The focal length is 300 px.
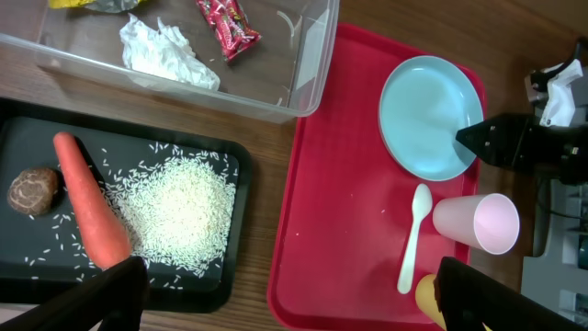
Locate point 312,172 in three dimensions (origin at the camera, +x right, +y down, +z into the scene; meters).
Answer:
(0.024, 0.008, 0.396)

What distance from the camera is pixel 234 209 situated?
36.2 centimetres

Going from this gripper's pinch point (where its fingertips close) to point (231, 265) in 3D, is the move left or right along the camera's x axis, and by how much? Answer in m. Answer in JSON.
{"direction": "left", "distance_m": 0.071}

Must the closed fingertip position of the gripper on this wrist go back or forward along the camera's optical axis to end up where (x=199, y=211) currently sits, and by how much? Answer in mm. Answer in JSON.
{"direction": "forward", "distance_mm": 256}

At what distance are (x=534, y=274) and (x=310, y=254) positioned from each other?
37.8 centimetres

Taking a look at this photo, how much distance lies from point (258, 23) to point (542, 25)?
53.4cm

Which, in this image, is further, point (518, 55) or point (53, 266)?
point (518, 55)

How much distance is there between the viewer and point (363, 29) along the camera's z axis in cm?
41.9

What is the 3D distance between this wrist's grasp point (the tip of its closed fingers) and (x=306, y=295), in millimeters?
316

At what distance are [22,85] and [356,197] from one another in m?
0.407

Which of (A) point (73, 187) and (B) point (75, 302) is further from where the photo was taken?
(A) point (73, 187)

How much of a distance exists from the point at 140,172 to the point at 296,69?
23.1 cm

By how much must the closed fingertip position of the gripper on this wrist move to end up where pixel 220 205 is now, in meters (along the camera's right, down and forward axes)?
(-0.088, 0.013, 0.263)

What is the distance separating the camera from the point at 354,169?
41.4cm

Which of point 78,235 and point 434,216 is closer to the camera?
point 78,235

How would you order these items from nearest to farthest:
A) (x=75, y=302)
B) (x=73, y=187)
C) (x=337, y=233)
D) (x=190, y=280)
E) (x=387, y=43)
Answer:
(x=75, y=302), (x=73, y=187), (x=190, y=280), (x=337, y=233), (x=387, y=43)

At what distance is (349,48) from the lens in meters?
0.425

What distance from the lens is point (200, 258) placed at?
348 mm

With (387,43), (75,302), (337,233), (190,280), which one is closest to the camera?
(75,302)

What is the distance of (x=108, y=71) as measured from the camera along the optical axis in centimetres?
26.7

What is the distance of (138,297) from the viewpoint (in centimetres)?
9.0

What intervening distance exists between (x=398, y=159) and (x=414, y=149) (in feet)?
0.137

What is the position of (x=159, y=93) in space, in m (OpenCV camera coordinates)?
(-0.155, -0.084, 0.341)

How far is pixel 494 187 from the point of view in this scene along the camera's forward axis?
19.14 inches

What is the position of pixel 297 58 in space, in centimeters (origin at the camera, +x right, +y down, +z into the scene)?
(0.3, -14.5, 40.0)

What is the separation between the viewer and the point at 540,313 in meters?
0.060

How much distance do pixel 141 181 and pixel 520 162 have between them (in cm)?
43.9
